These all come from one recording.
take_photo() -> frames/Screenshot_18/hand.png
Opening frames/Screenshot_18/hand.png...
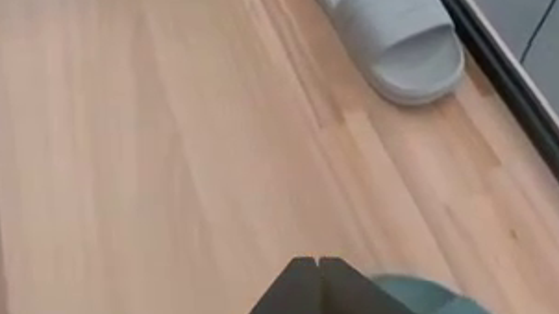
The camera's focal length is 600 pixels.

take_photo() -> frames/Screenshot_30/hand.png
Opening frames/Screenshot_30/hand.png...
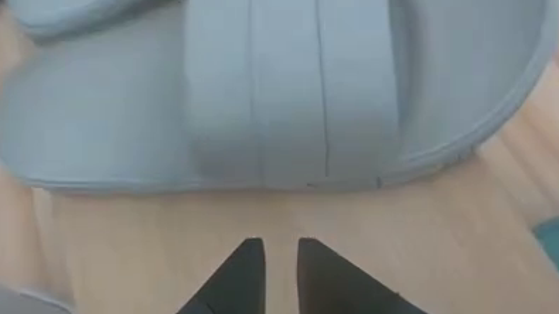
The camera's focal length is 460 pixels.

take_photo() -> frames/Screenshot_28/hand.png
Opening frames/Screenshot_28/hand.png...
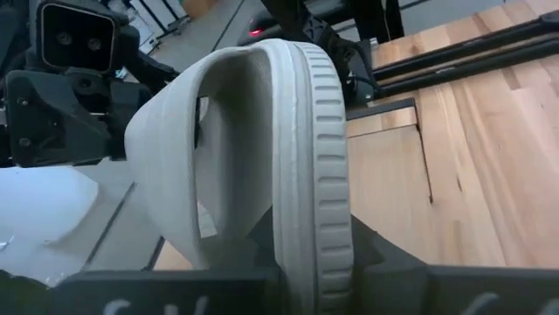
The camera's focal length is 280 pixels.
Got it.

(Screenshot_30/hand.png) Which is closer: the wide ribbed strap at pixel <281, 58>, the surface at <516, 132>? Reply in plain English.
The wide ribbed strap at pixel <281, 58>, by the look of it.
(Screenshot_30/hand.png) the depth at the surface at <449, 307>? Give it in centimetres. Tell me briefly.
Depth: 16.9 centimeters.
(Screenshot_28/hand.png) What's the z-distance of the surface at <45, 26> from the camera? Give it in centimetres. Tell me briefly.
Depth: 19.7 centimeters.
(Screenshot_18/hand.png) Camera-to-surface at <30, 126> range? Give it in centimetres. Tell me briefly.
Depth: 39.3 centimeters.
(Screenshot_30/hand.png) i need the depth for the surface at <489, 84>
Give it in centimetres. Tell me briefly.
I'd estimate 16.7 centimeters.
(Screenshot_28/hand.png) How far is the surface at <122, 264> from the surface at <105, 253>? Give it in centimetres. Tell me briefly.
approx 30.8 centimeters
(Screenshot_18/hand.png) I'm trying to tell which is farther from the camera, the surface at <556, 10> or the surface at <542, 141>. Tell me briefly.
It would be the surface at <556, 10>.
